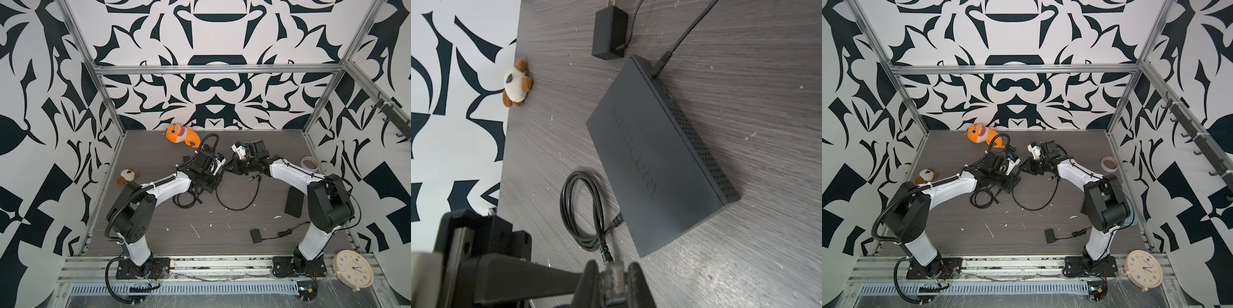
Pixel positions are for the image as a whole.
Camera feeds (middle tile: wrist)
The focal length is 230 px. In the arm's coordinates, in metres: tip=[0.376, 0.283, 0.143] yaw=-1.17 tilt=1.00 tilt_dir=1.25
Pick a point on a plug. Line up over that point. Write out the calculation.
Plug: at (614, 285)
Where the gripper would land: (741, 224)
Offset right in the image: about 0.005 m (measured in the arm's xy plane; from this camera angle, the point appears left of the landing spot)
Offset up in the image: about 0.000 m
Image right, in the arm's axes = (cos(yaw), sin(yaw)) = (cos(-1.17), sin(-1.17)) = (0.390, -0.921)
Image up, in the arm's axes = (-sin(yaw), cos(yaw)) = (0.921, 0.390)
Move = offset right * image right + offset up * image up = 0.005 * (0.390, -0.921) + 0.000 * (0.921, 0.390) = (0.002, -0.005) m
New position = tip + move = (0.376, 0.283) + (0.002, -0.005) = (0.378, 0.278) m
Length of the move = sqrt(0.002^2 + (-0.005)^2) = 0.005 m
Lined up already (within 0.02 m)? 0.005 < 0.02, so yes
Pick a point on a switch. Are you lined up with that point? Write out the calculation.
Switch: at (658, 162)
Where the gripper would land: (741, 224)
Offset right in the image: about -0.058 m
Offset up in the image: about 0.046 m
Image right, in the arm's axes = (cos(yaw), sin(yaw)) = (cos(-1.17), sin(-1.17)) = (0.390, -0.921)
Image up, in the arm's axes = (-sin(yaw), cos(yaw)) = (0.921, 0.390)
Move = offset right * image right + offset up * image up = -0.058 * (0.390, -0.921) + 0.046 * (0.921, 0.390) = (0.020, 0.071) m
New position = tip + move = (0.376, 0.283) + (0.020, 0.071) = (0.396, 0.354) m
Length of the move = sqrt(0.020^2 + 0.071^2) = 0.074 m
Lined up (within 0.02 m)? 0.074 >= 0.02, so no
